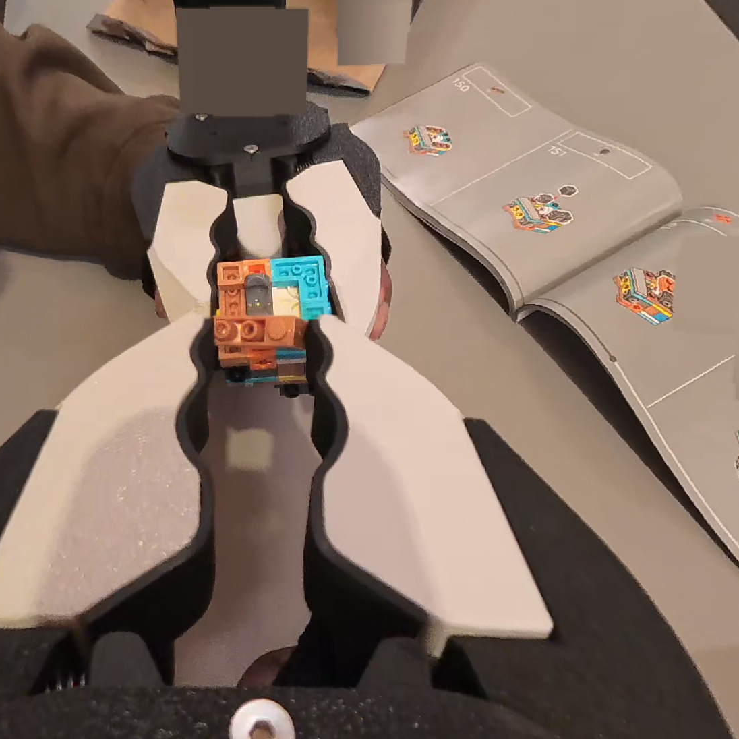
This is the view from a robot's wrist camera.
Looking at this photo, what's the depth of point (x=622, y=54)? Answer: It's about 441mm away.
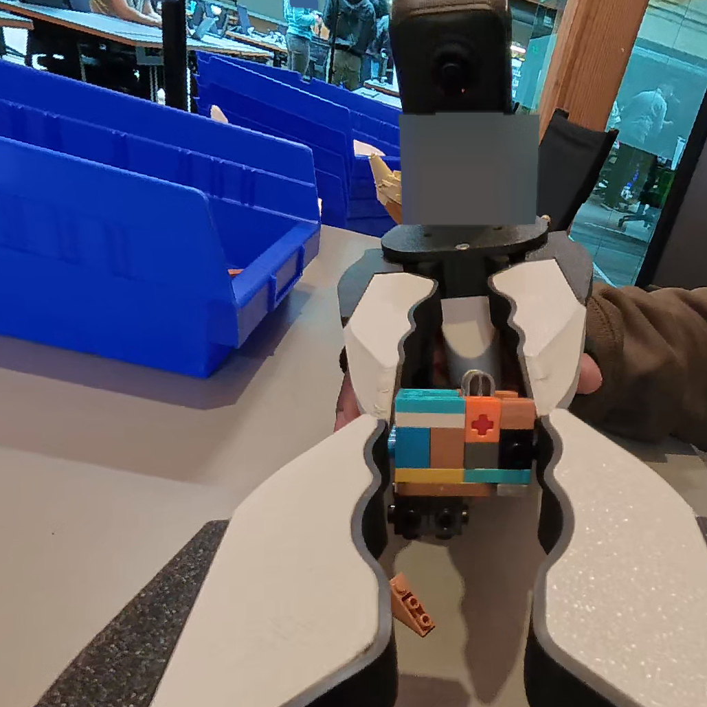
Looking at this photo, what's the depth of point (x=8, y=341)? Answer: It's about 347mm away.
